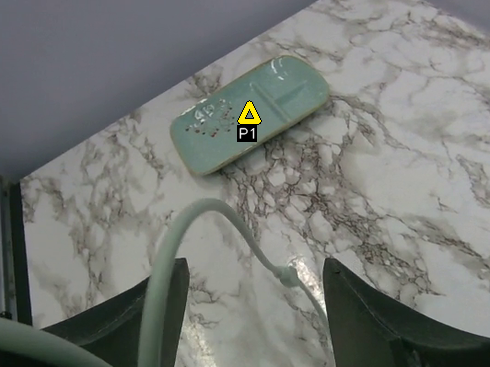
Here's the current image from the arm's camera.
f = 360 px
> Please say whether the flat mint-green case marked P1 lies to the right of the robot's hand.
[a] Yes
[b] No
b
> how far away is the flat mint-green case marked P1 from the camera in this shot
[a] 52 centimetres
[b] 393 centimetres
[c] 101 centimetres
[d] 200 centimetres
a
